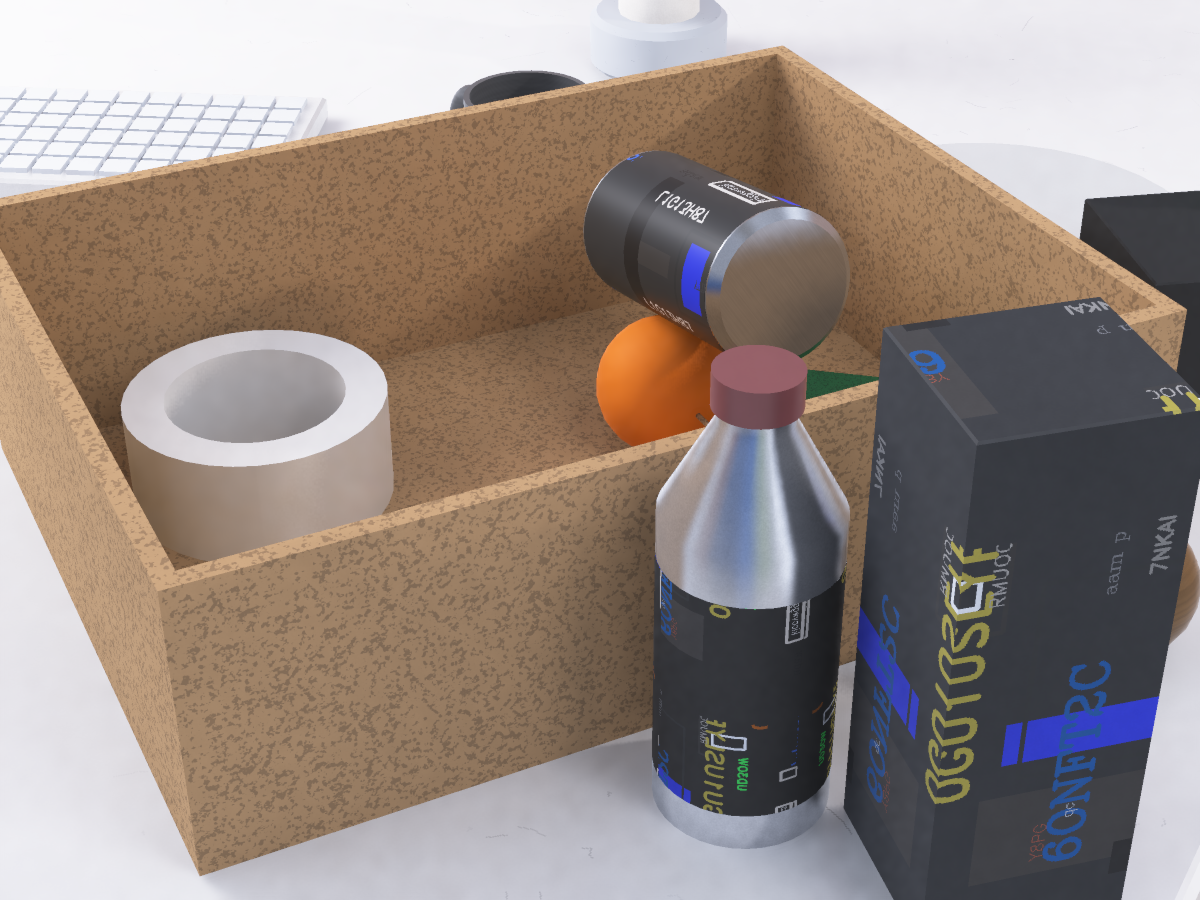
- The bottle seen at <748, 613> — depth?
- That's 649 millimetres.
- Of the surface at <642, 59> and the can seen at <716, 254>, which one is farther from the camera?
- Looks like the surface at <642, 59>.
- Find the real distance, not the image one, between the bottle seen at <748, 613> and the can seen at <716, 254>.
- My estimate is 197 millimetres.
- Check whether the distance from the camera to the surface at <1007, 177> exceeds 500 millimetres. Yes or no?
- Yes.
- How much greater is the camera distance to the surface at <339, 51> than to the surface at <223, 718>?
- My estimate is 653 millimetres.
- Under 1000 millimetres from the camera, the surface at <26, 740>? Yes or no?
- Yes.
